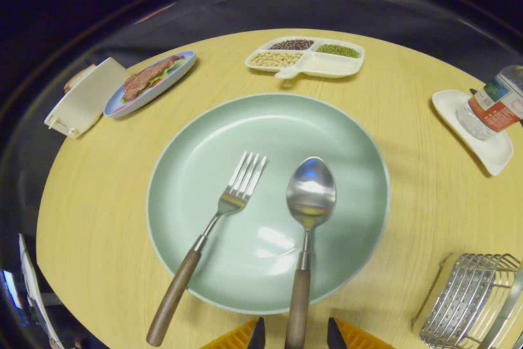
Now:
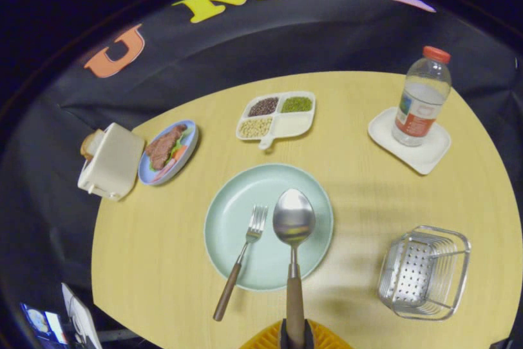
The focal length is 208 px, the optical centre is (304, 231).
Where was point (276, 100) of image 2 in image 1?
[311, 42]
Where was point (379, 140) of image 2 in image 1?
[444, 115]
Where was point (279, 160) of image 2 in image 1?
[300, 95]
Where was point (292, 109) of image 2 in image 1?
[331, 52]
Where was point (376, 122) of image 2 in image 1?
[439, 97]
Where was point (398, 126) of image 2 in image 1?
[474, 109]
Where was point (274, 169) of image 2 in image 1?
[289, 104]
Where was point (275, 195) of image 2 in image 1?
[286, 141]
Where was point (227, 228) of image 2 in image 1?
[191, 176]
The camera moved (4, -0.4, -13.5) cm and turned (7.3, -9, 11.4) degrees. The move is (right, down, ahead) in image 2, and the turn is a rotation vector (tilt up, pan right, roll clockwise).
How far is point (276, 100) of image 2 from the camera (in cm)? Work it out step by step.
Match in image 1: (311, 42)
Lens distortion: too large to triangulate
Depth ~ 37.5 cm
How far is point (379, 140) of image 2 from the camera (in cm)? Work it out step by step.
Match in image 1: (444, 115)
Lens distortion: too large to triangulate
Depth ~ 30.5 cm
